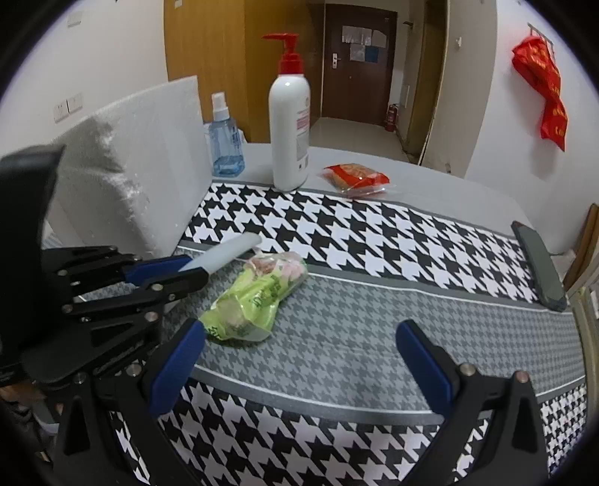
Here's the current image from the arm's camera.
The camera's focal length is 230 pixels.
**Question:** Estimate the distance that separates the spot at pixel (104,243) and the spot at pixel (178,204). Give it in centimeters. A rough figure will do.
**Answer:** 9 cm

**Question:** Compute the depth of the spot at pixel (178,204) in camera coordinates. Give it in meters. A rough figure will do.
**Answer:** 0.21 m

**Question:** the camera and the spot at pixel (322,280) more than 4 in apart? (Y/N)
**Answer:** Y

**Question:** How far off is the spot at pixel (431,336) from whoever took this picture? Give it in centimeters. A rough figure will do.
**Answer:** 15 cm

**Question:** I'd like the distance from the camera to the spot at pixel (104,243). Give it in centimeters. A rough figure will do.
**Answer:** 17 cm

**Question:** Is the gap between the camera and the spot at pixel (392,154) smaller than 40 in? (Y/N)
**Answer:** N

